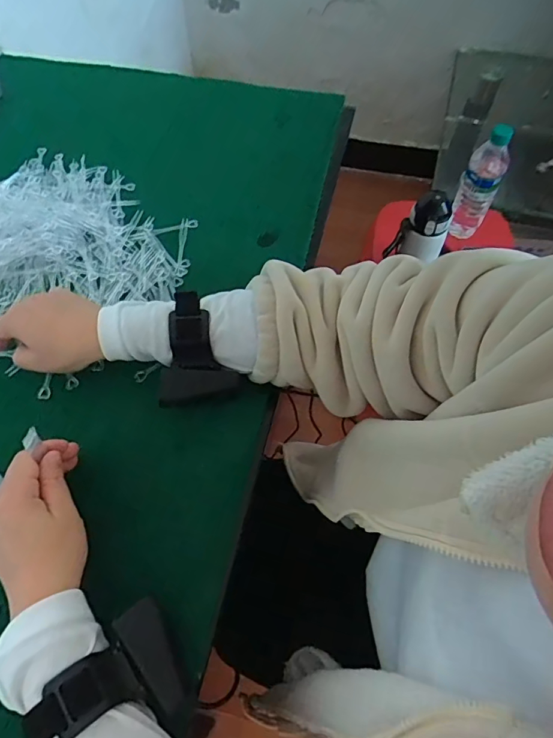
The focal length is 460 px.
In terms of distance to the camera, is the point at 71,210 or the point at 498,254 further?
the point at 71,210

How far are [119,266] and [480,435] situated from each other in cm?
41.1

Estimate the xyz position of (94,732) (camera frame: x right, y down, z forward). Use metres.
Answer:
(-0.111, 0.221, 0.277)

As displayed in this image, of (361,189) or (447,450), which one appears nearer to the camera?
(447,450)

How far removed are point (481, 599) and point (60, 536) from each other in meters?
0.282

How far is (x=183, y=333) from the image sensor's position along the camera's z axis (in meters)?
0.404

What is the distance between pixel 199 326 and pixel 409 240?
0.522 m

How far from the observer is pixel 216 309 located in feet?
1.330

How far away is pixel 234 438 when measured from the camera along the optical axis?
51.7cm

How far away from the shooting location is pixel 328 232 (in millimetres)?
1508

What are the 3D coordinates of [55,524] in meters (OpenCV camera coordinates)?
(-0.161, 0.113, 0.331)

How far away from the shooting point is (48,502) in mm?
339

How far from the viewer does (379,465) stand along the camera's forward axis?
1.177ft

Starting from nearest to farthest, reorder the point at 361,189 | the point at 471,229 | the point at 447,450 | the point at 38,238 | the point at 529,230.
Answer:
the point at 447,450 → the point at 38,238 → the point at 471,229 → the point at 529,230 → the point at 361,189

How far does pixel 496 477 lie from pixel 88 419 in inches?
15.80

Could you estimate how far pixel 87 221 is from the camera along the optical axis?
532 millimetres

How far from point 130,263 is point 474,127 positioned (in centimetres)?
102.2

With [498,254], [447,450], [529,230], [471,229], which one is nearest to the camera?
[447,450]

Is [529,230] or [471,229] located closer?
[471,229]

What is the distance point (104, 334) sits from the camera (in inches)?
15.47

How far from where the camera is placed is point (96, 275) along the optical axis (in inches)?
19.76

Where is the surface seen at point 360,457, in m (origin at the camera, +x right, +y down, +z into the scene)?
(0.072, 0.076, 0.390)

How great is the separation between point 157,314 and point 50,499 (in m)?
0.172
